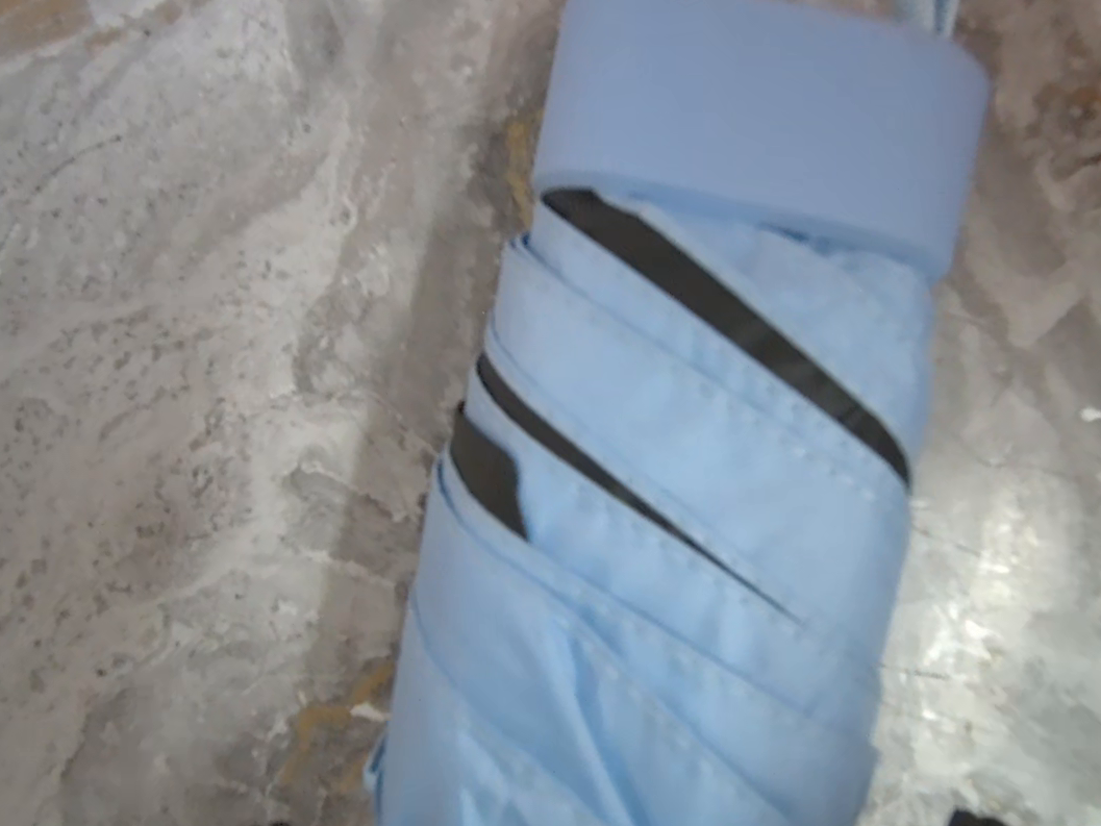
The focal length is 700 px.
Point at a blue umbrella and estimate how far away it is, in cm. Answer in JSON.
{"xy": [626, 760], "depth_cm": 7.3}
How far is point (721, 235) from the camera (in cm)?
7.9
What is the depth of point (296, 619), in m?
0.11
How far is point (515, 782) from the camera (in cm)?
7.5
